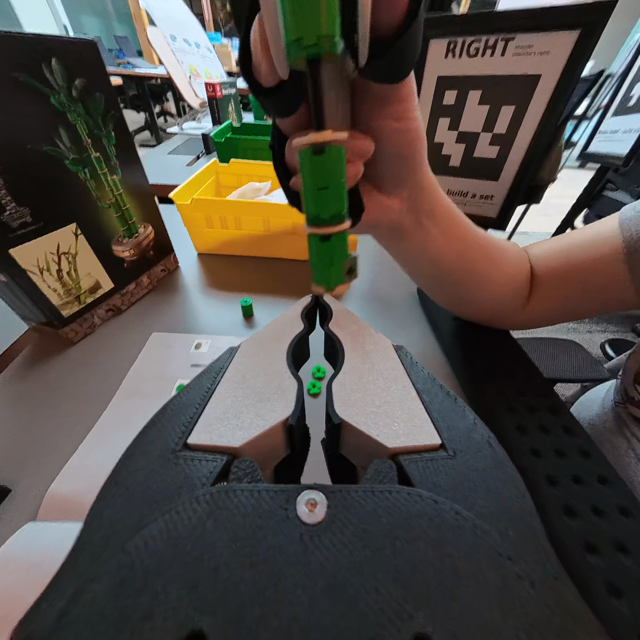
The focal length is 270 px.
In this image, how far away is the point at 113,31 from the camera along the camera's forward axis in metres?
4.683

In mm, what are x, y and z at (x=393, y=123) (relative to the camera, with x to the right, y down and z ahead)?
(40, -107, 146)

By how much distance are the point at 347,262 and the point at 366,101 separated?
0.309 ft

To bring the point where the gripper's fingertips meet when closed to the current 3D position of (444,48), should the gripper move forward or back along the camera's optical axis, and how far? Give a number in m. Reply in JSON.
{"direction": "forward", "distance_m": 0.277}

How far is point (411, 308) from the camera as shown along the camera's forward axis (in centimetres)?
40.4

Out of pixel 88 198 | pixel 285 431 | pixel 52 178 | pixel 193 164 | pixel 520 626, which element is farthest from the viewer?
pixel 193 164

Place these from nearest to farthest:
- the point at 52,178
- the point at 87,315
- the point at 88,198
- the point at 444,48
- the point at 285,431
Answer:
the point at 285,431
the point at 52,178
the point at 88,198
the point at 87,315
the point at 444,48

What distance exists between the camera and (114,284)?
34.6 cm

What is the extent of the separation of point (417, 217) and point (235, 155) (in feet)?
2.039

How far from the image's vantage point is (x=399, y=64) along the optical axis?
0.380 ft

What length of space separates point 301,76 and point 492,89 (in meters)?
0.499

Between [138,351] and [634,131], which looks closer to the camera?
[138,351]

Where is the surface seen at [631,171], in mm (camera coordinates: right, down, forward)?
(1474, -703, 1271)

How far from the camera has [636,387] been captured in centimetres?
27.3

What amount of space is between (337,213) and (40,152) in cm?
32.8

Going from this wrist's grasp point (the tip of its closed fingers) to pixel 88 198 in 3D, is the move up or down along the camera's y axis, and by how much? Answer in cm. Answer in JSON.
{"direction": "up", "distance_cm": 12.0}

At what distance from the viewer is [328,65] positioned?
86mm

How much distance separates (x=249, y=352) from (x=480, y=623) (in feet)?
0.260

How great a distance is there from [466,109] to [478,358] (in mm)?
443

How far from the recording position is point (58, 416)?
25.8 cm

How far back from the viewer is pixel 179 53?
3.115 feet

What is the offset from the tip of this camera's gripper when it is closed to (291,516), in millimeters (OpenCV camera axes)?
(-5, 50, -104)

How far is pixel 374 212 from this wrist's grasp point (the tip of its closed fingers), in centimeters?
7.7

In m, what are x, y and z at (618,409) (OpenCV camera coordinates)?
(0.330, 0.099, 0.297)

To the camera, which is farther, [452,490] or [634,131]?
[634,131]

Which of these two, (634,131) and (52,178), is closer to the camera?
(52,178)

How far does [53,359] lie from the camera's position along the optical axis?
0.998 feet
